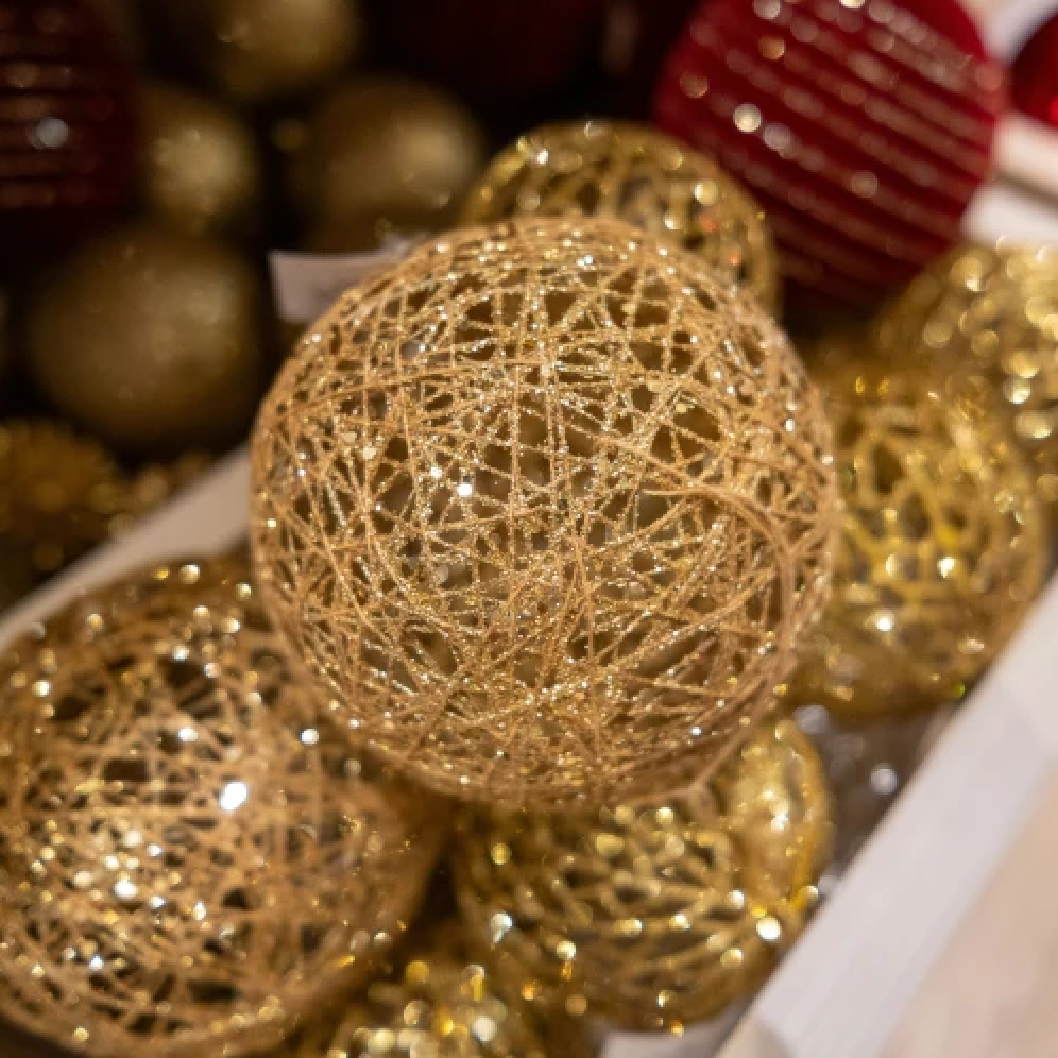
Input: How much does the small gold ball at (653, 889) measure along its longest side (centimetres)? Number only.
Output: 7
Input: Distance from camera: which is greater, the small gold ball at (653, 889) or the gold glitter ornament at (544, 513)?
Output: small gold ball
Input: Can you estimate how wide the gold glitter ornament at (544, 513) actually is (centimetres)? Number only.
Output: 10
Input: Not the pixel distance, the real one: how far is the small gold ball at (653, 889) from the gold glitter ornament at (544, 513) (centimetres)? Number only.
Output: 10
